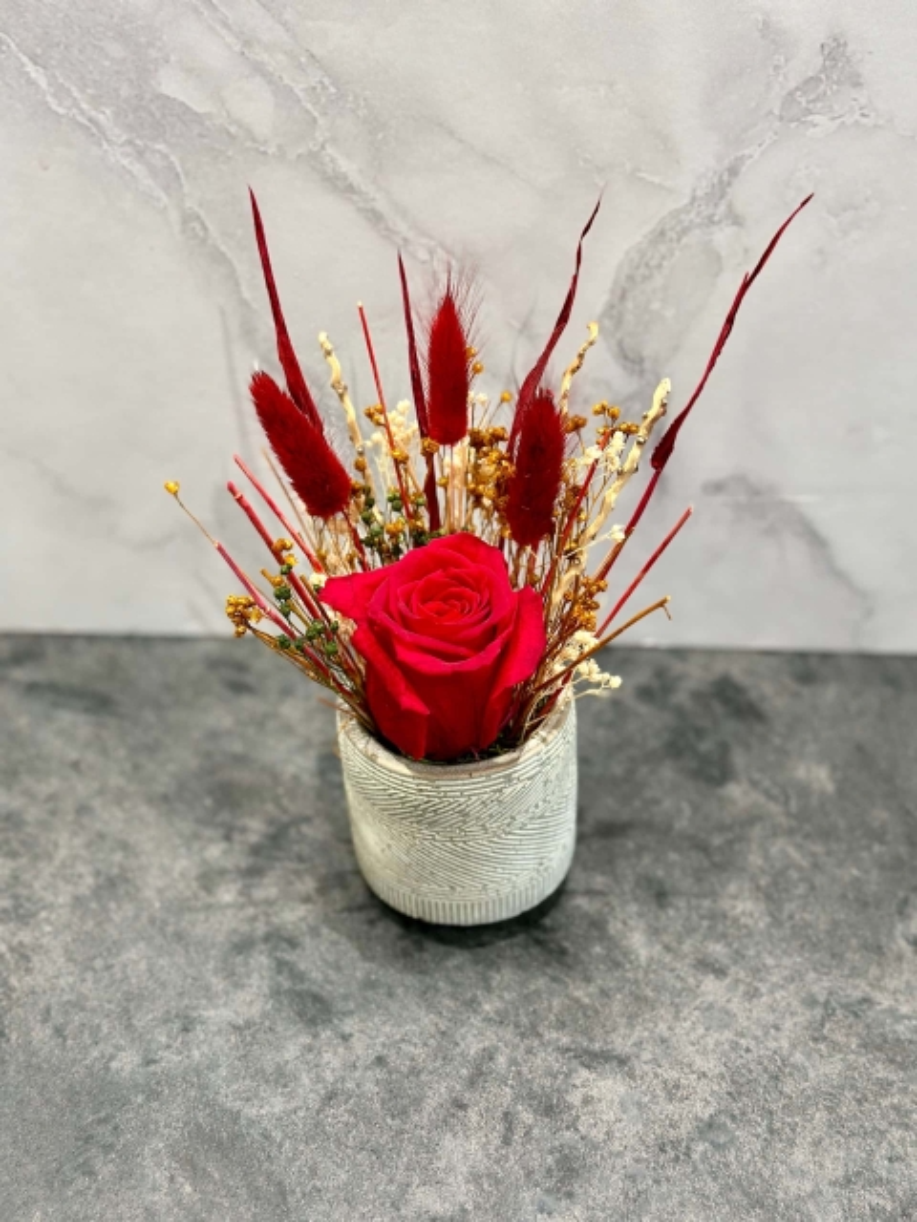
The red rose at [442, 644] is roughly 67 mm across.
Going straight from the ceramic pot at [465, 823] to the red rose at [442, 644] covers 80 mm.
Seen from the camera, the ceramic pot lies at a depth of 609 mm.
